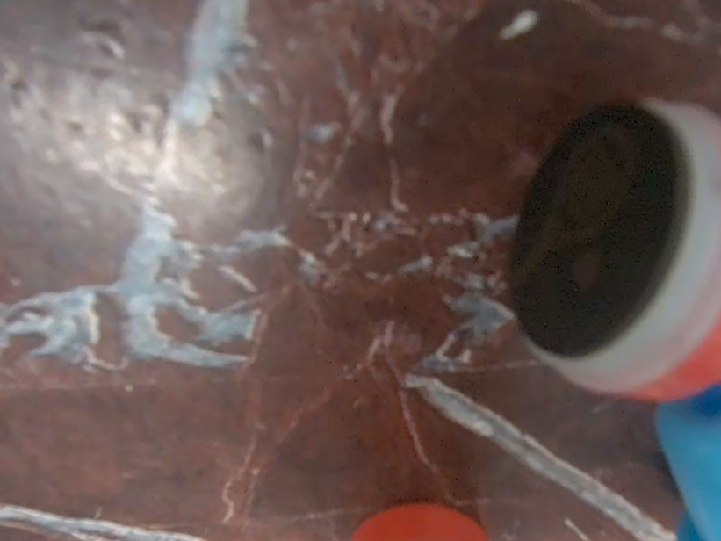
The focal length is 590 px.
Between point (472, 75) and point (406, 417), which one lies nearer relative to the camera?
point (472, 75)

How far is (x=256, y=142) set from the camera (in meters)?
0.070

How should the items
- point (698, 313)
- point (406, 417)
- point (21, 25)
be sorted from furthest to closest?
point (406, 417), point (21, 25), point (698, 313)

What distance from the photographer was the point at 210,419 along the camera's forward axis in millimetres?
91

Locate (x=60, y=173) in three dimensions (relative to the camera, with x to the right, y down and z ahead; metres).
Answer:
(-0.034, -0.010, 0.074)

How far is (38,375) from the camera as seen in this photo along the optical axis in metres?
0.089

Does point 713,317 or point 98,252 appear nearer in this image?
point 713,317

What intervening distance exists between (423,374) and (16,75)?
5.8 centimetres

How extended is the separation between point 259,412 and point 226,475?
1.5 cm

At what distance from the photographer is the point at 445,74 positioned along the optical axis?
0.212 feet

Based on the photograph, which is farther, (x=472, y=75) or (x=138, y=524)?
(x=138, y=524)

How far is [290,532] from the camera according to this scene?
10.3 cm

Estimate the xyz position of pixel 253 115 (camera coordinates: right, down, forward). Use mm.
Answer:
(-11, -16, 69)

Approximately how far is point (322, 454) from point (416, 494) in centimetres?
1.8

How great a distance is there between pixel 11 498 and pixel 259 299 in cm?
6.0

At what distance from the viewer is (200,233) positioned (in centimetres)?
7.6

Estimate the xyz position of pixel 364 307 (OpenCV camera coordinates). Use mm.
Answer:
(1, 5, 80)

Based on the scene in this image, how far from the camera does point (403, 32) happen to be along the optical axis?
0.063 m

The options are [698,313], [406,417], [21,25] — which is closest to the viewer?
[698,313]

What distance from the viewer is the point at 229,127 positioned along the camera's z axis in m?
0.069

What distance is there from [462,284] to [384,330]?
0.012 metres

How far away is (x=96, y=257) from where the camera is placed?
0.260 ft
